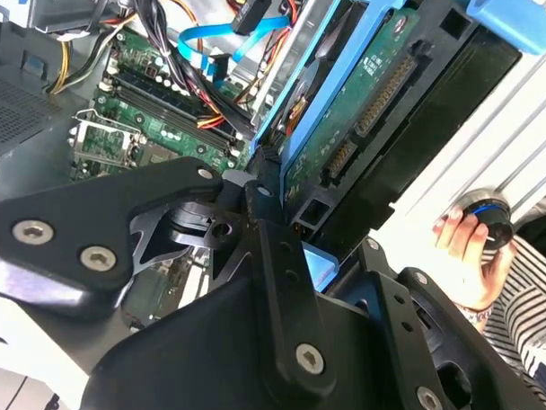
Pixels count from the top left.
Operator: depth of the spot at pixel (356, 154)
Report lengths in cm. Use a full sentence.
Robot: The spot at pixel (356, 154) lies at roughly 10.6 cm from the camera.
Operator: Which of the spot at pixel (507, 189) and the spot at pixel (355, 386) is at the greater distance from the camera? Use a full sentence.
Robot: In this photo, of the spot at pixel (507, 189) and the spot at pixel (355, 386), the more distant one is the spot at pixel (507, 189).
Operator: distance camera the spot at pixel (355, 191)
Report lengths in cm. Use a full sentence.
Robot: The z-distance from the camera to the spot at pixel (355, 191) is 10.9 cm.
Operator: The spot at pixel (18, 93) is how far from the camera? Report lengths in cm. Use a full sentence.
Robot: Looking through the camera, the spot at pixel (18, 93) is about 34.5 cm away.
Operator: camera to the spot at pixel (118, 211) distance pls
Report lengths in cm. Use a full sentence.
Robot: The estimated depth of the spot at pixel (118, 211) from the camera is 7.9 cm.
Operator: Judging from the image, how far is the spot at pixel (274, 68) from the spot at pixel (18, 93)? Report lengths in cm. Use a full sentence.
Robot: The Euclidean distance from the spot at pixel (274, 68) to the spot at pixel (18, 93) measures 27.1 cm.
